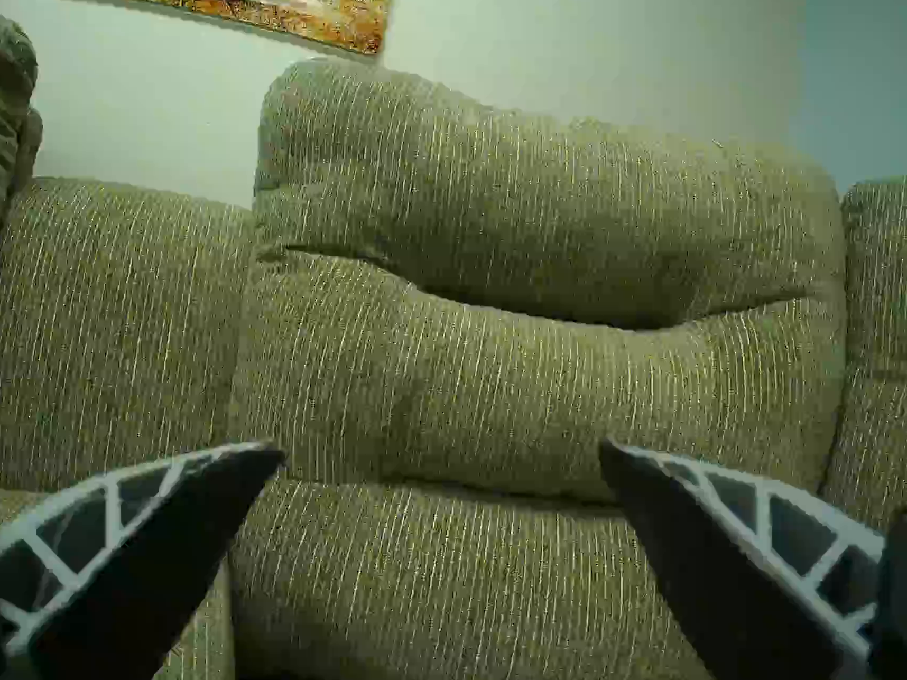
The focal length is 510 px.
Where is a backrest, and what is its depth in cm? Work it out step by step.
Pixel: (486, 291)
Edges: (237, 366), (827, 448)
Span in pixels = √((827 − 237)² + (448 − 366)²) = 596 px
Physical span ≈ 62.4 cm
Distance from the camera = focal length × physical span / span in pixels = 510 × 62.4 / 596 = 53.4 cm
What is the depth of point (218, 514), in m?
0.09
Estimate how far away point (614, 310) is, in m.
0.57
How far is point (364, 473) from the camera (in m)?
0.50
